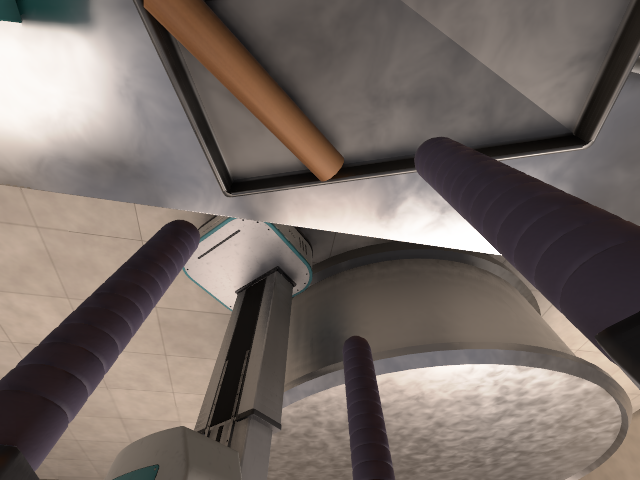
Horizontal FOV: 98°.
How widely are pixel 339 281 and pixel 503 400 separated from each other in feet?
2.727

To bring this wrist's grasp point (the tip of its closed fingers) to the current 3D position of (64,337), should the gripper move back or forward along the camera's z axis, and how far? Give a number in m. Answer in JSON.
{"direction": "back", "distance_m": 0.073}

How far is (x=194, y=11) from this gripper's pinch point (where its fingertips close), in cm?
22.4

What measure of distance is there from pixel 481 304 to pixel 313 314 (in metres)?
0.752

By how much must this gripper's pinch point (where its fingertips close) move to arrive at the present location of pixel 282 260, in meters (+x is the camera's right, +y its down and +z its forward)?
(-0.168, 0.084, 1.092)

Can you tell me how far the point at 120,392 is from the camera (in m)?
2.254

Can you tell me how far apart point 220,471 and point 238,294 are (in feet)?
2.577

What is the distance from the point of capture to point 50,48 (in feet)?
1.051

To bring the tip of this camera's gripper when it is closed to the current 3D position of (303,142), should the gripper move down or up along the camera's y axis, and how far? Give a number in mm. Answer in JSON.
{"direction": "up", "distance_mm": 107}

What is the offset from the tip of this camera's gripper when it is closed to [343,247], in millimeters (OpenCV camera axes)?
(127, 34, 1377)

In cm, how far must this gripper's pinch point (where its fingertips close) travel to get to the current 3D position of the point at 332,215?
31.0

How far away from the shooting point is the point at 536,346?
3.243 feet

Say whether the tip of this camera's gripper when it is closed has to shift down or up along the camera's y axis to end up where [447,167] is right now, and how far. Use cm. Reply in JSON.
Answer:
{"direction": "up", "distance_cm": 2.9}

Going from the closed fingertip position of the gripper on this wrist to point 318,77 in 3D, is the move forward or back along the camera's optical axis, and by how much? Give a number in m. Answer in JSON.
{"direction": "forward", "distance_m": 0.136}

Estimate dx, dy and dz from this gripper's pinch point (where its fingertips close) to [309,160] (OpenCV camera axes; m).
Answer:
(-0.013, -0.092, 0.157)

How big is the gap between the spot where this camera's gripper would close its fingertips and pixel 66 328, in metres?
0.097

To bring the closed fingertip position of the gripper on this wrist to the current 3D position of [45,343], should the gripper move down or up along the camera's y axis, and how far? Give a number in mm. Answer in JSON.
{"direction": "down", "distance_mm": 18}

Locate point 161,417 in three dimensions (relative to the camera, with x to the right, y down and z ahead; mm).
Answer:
(-1420, 1590, 2490)

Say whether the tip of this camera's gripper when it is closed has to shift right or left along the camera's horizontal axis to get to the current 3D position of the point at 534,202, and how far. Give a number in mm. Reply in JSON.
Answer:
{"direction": "right", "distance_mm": 40}

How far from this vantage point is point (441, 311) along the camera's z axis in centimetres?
114.8
